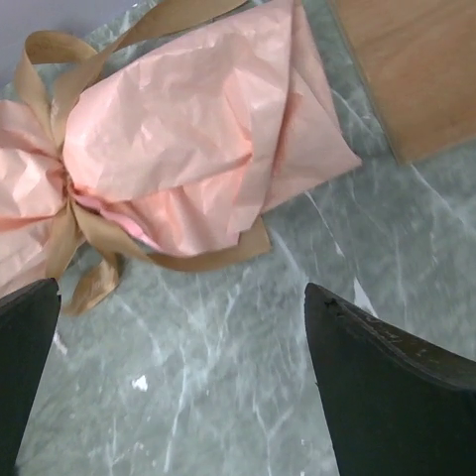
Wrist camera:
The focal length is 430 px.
Would rotating the camera to the left push the tan ribbon @ <54, 47> further from the centre of view? Format: JSON
Answer: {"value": "no"}
To centre the wooden board @ <471, 63>, which direction would be counterproductive to pan, right or left? Format: JSON
Answer: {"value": "left"}
